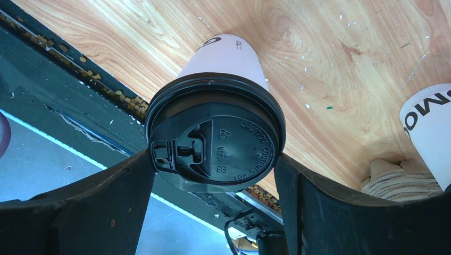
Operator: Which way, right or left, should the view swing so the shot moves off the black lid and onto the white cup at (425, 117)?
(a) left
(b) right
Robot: b
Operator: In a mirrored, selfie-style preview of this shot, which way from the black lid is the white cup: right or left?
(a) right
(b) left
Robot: b
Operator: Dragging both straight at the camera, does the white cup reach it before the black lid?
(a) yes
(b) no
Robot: b
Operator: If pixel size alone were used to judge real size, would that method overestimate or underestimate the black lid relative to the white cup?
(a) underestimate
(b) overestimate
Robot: b
